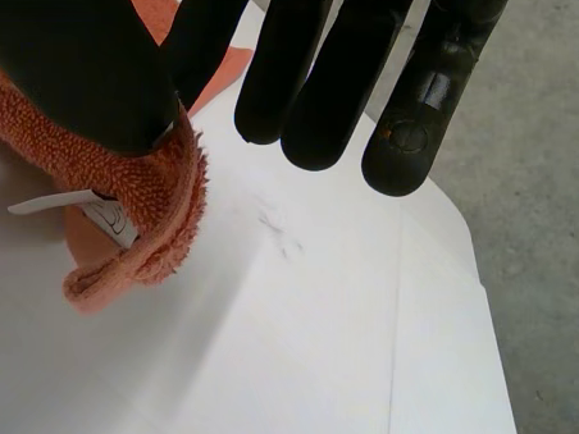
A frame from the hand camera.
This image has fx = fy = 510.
Let me know the depth of pixel (537,245). (Unit: centimeters) Round it.
=> 70 centimeters
Pixel (392,397) closer than pixel (569,67)?
=> yes
I need to know which of pixel (9,401) and pixel (260,224) is farther from the camera.
=> pixel (260,224)
depth of pixel (469,256)
(Unit: centimeters) Round it.
=> 59 centimeters
please estimate depth for pixel (318,398)
(Unit: centimeters) Round it.
=> 25 centimeters
